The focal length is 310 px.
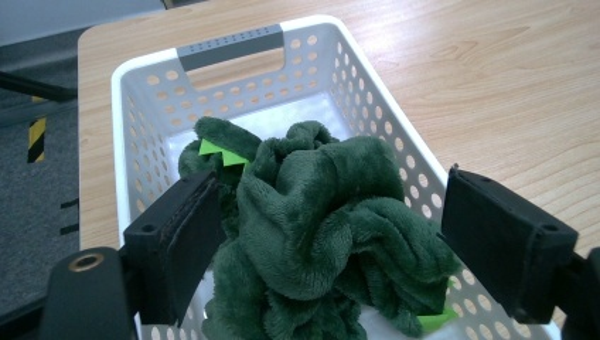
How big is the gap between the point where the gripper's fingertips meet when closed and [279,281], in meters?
0.056

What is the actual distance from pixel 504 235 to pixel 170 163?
9.55 inches

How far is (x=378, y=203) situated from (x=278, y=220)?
6.1 cm

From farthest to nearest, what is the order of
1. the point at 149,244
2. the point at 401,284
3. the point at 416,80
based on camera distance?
the point at 416,80 > the point at 401,284 > the point at 149,244

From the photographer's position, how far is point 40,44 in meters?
1.183

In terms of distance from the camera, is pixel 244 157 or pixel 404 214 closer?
pixel 404 214

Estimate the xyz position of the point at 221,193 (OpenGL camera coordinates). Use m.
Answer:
(-0.049, -0.014, -0.192)

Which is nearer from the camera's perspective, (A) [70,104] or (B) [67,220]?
(B) [67,220]

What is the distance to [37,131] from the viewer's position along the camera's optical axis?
3.417 ft

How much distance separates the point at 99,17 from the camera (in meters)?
1.189

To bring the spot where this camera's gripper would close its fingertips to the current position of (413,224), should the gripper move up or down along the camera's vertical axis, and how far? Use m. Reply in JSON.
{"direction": "down", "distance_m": 0.020}

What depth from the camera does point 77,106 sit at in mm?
1089

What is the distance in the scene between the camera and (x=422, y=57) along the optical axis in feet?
1.062

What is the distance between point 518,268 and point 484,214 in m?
0.015

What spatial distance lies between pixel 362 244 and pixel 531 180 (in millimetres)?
185

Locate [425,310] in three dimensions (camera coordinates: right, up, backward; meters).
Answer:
(0.072, -0.081, -0.176)

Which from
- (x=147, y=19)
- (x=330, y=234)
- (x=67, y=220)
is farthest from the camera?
(x=67, y=220)

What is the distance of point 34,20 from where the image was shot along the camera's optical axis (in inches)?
44.02

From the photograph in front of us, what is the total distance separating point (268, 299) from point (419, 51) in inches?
11.63

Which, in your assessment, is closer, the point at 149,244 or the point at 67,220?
the point at 149,244

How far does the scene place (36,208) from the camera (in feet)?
2.964

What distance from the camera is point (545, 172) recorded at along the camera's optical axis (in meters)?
0.253

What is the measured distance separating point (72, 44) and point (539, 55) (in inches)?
60.00

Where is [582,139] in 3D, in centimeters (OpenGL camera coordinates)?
(24.9, 2.7, -26.9)

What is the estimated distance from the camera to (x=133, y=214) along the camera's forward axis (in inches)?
6.35

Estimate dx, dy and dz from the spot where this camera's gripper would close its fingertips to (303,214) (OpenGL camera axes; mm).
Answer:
(-8, -13, -25)

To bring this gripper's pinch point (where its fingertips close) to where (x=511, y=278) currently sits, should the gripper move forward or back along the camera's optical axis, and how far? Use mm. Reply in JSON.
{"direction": "back", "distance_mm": 42}
